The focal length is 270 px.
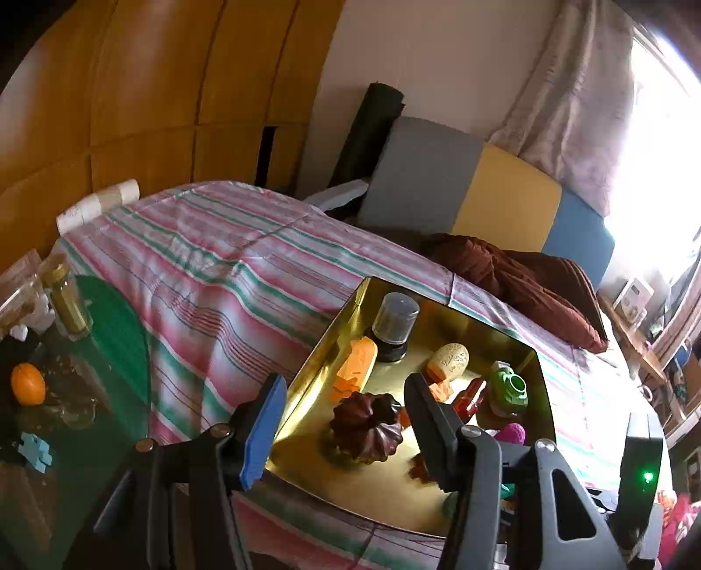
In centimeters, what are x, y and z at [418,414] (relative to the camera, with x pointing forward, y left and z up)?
(9.6, -2.9, -4.2)

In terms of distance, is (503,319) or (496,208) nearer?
(503,319)

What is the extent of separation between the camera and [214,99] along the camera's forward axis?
2.031ft

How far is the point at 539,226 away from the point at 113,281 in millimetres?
1246

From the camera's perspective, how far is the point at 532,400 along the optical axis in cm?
26.9

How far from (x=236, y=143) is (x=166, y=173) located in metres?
0.337

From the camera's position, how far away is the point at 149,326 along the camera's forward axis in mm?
254

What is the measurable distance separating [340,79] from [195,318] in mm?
1394

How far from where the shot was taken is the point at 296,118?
108.1cm

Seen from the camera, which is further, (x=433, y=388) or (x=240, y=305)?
(x=240, y=305)

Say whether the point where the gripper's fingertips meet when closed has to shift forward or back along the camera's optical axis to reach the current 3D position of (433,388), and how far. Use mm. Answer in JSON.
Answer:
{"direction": "forward", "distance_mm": 105}

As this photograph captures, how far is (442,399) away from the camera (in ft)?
0.766

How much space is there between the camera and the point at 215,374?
232 mm

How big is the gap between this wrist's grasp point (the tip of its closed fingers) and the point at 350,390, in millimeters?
122

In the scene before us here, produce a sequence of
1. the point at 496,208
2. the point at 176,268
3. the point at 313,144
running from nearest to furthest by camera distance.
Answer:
1. the point at 176,268
2. the point at 496,208
3. the point at 313,144

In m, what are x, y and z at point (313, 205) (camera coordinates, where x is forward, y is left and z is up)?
(0.695, 0.084, 0.271)

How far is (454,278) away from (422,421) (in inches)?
18.91

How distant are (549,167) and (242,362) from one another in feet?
4.143

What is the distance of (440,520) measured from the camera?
0.173 m

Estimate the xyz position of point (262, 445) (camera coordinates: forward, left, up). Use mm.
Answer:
(82, 29, -49)

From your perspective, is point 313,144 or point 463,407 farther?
point 313,144

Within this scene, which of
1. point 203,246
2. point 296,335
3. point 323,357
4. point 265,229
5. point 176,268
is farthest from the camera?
point 265,229

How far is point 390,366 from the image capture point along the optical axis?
0.304 meters

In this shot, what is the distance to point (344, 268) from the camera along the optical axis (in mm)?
447

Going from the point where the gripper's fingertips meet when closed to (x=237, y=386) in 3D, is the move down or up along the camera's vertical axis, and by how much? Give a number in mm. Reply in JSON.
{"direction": "down", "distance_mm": 44}

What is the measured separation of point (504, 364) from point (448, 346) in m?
0.086

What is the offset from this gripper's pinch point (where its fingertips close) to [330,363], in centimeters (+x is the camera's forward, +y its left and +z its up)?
(15.8, 1.5, -2.8)
